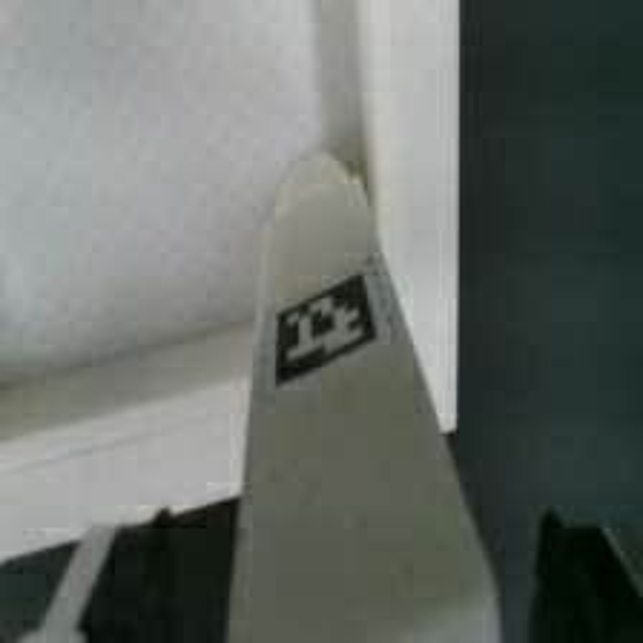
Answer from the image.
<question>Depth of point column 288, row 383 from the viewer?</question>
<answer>Approximately 0.087 m</answer>
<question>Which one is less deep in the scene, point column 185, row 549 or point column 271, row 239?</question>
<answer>Point column 271, row 239</answer>
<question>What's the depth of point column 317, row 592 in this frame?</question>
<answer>Approximately 0.057 m</answer>
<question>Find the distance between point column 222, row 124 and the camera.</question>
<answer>Approximately 0.166 m</answer>
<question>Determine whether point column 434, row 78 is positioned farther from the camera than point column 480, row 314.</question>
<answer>No</answer>
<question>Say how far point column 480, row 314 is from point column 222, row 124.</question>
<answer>Approximately 0.116 m</answer>
